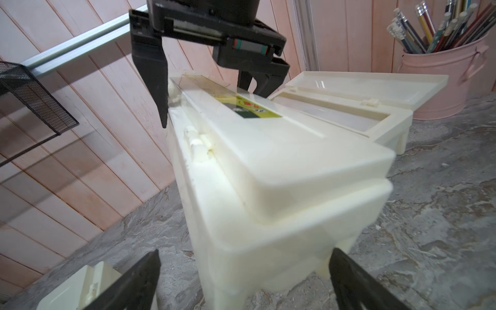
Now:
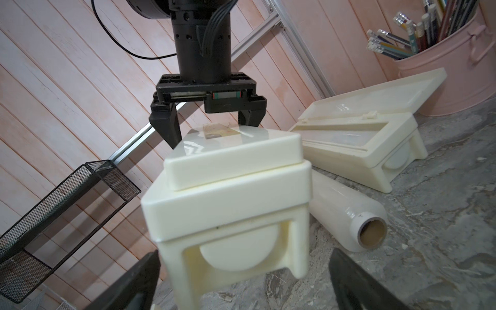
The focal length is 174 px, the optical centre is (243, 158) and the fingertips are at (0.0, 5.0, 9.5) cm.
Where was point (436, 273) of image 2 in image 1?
[403, 252]
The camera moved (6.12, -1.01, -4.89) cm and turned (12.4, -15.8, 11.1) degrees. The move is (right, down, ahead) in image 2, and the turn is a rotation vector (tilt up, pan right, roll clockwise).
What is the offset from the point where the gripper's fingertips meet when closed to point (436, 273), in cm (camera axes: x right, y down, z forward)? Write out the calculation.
Match in image 1: (403, 252)
Lens distortion: small
Corrected for the turn = (403, 252) rotated by (-12.4, 15.8, -11.1) degrees = (614, 308)
Disparity in x = 614 − 436 = 178 px
Pixels from centre = 614 − 243 = 371 px
Depth = (focal length × move right − pixels from centre × move ahead) / disparity = (174 × 6.12 − 371 × (-4.89)) / 178 = (1064.88 − (-1814.19)) / 178 = 2879.07 / 178 = 16.2 cm
Right of the camera ≈ 18.1 cm
Down from the camera ≈ 10.0 cm
Offset = (right, down, depth) − fingertips = (18.1, 10.0, 16.2) − (0.0, 5.0, 9.5) = (18.1, 5.0, 6.7) cm
Between the fingers? no
